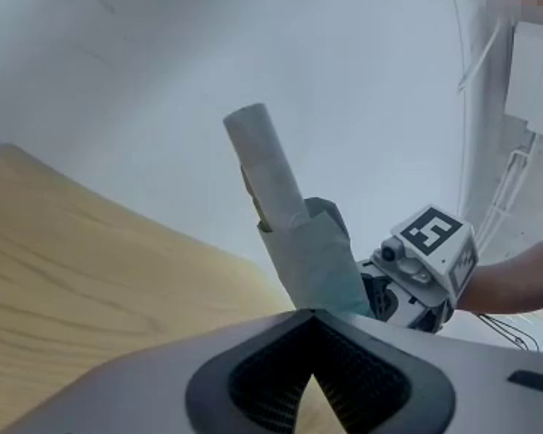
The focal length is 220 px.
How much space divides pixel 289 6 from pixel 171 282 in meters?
0.556

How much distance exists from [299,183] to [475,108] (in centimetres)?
176.4

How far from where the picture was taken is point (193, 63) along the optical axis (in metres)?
0.332

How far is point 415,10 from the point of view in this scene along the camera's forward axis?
47.8 cm

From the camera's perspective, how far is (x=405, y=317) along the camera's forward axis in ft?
0.585

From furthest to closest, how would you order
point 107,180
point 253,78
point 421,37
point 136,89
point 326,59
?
point 421,37 → point 326,59 → point 253,78 → point 107,180 → point 136,89

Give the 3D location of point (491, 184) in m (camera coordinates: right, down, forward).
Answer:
(3.406, -0.451, 2.405)

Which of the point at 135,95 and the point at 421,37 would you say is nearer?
the point at 135,95

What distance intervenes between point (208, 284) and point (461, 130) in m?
1.791

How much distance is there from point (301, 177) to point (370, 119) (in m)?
0.311

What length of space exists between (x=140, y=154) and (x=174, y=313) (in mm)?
273

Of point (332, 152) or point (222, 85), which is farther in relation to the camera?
point (332, 152)

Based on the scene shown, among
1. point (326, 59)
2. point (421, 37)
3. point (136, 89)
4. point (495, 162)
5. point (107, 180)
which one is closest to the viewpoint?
point (136, 89)

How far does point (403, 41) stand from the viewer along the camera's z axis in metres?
0.525

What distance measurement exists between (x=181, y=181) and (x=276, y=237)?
353mm

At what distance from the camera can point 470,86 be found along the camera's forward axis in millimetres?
956

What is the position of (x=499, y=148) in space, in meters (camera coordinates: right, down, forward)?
(3.033, -0.889, 1.919)

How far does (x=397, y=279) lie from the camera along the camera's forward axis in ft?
0.693

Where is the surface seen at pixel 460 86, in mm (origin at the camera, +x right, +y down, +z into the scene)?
(1066, -749, 854)

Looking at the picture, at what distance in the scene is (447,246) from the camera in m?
0.171

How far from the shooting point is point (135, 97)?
313mm

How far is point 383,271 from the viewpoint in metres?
0.231
